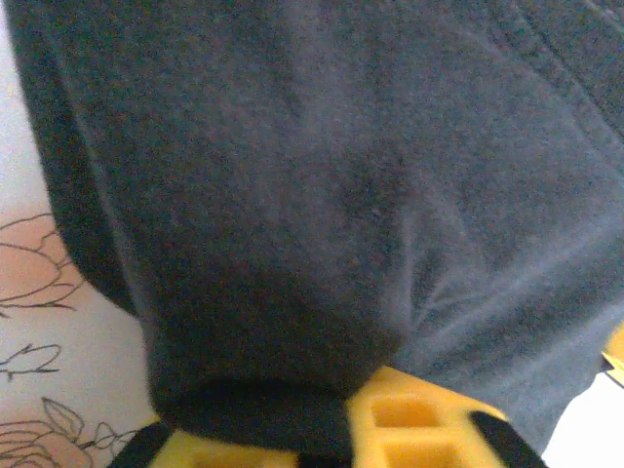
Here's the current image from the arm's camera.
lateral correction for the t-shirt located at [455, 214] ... right
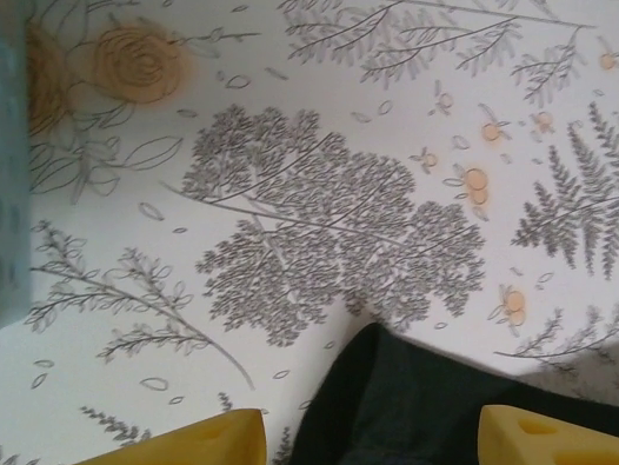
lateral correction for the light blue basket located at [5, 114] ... left
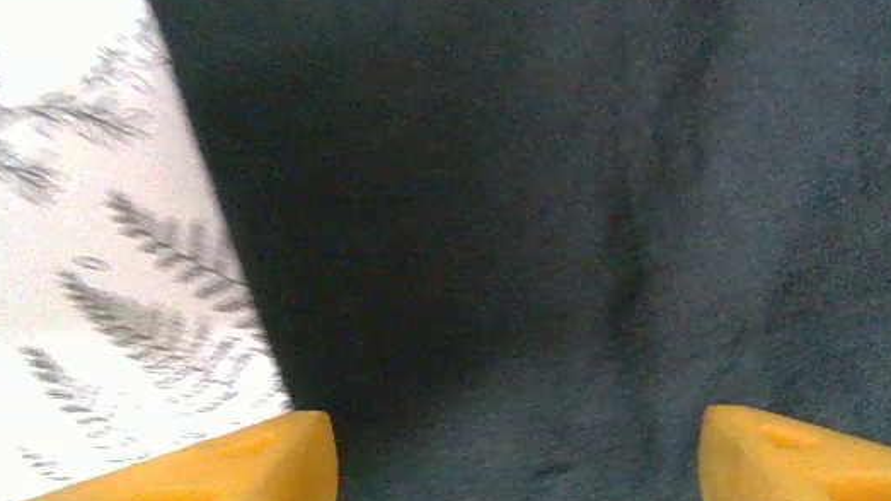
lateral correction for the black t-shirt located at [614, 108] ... right
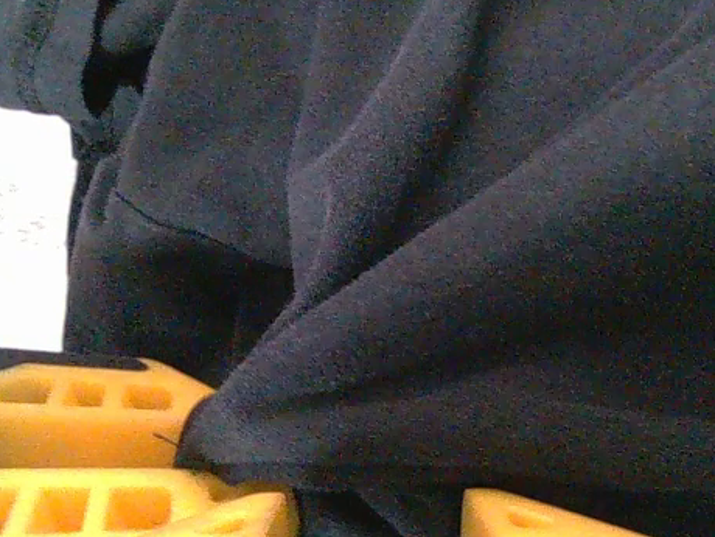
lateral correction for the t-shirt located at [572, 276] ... right
